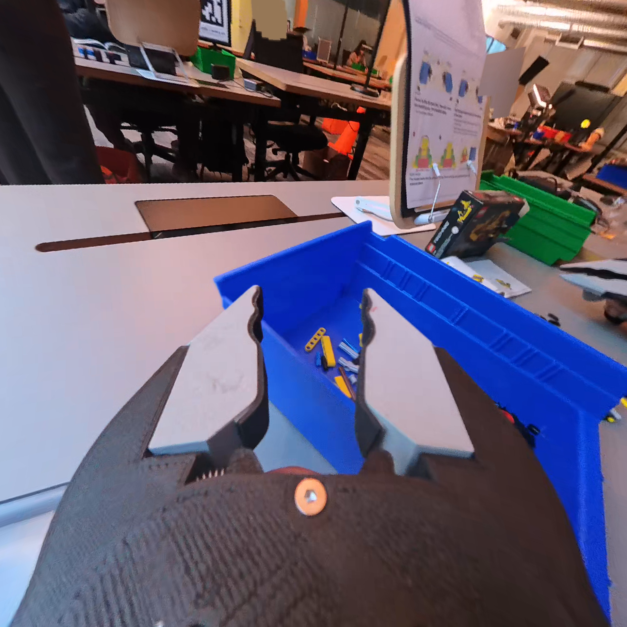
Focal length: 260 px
(1) So how far away from us is the worktop seen at 102,305 in this picture in centimetres? A rough figure will do. Leave out the unit.
Solution: 27
(2) What's the 3D distance point 354,240 to the worktop seen at 102,305 in centimetres? A rough figure will do. Leave out the unit.
Solution: 27
(3) please estimate depth for the blue bin seen at 441,322
Measure in centimetres. A rough figure will do. Leave out the unit.
Solution: 30
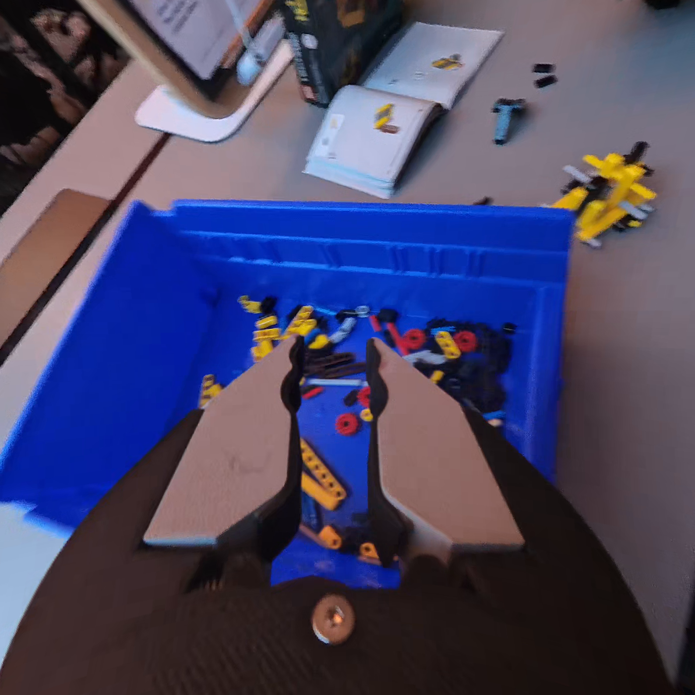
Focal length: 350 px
(4) So how far away from us is the long yellow beam seen at 322,475 in this picture in centimetres? A rough figure will do. Leave out the unit.
Solution: 24
(5) What's the 3D distance the blue bin seen at 144,361 to the part-built yellow model seen at 608,198 in centimetres? A rough figure will do. Leave out the unit.
Solution: 38
(6) please estimate depth for point 416,308
Measure in centimetres. A rough figure will do. Leave out the unit.
Solution: 28
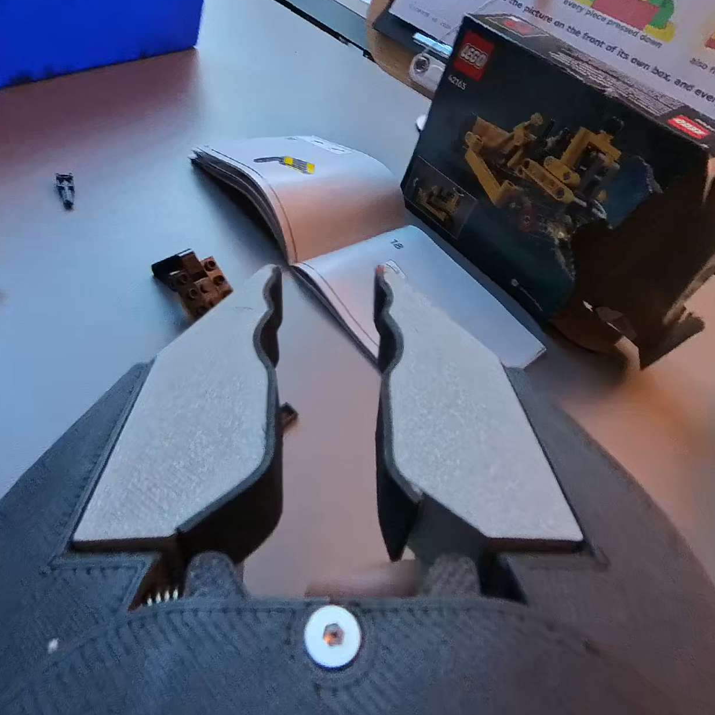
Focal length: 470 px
(7) So how far away from us is the open instruction booklet seen at 316,193 in this picture in centimetres? A rough figure will do. Leave out the unit.
Solution: 26
(8) What's the 3D distance the small black pin seen at 65,188 to point 471,308 in centimetres? A rough figure will do. Leave out the unit.
Solution: 24
(9) please estimate depth for the lego set box seen at 575,175
Measure in centimetres. A rough figure will do. Leave out the unit.
Solution: 24
